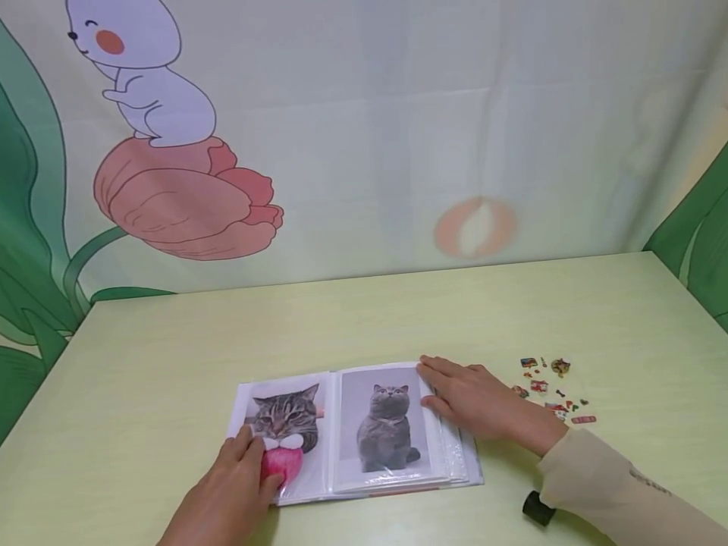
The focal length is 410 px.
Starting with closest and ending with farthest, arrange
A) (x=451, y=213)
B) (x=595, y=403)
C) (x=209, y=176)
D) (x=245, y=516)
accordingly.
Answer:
1. (x=245, y=516)
2. (x=595, y=403)
3. (x=209, y=176)
4. (x=451, y=213)

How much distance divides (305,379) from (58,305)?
43.3 centimetres

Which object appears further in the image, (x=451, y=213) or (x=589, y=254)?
(x=589, y=254)

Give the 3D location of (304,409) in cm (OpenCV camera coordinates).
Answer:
(-7.4, 19.4, 53.1)

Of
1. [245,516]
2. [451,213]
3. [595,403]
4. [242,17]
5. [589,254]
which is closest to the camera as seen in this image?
[245,516]

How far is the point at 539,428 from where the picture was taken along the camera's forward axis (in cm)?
39.6

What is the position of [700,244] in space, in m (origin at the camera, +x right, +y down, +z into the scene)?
(0.521, -0.049, 0.574)

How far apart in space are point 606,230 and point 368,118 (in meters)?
0.47

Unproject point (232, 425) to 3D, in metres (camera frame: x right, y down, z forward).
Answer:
(-0.163, 0.213, 0.533)

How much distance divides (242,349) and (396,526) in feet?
1.14

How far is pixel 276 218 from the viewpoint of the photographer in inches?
24.63

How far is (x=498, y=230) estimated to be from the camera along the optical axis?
668 mm

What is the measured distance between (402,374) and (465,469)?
0.15 m

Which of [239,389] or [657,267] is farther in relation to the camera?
[657,267]

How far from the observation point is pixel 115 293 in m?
0.75

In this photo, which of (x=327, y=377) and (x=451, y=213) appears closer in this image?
(x=327, y=377)

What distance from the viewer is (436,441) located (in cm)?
47.3

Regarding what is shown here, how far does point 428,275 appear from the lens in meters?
0.74

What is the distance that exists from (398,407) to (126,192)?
47.6cm

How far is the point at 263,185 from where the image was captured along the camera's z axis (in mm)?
579

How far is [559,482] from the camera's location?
36.8 cm

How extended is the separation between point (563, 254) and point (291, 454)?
22.34 inches

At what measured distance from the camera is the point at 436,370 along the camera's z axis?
51.9 cm
